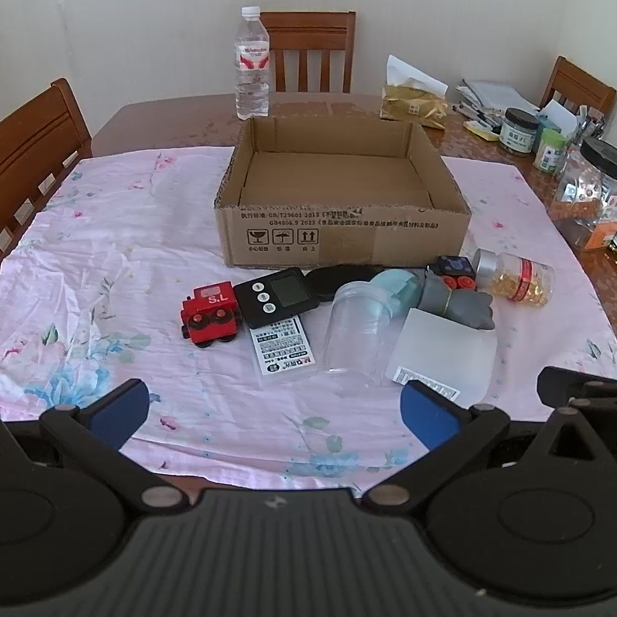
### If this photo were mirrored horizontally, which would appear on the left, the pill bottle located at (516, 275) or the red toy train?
The pill bottle.

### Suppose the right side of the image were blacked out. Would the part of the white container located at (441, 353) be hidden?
Yes.

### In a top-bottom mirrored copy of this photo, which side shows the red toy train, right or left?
Left.

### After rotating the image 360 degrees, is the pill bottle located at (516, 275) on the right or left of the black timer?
Right.

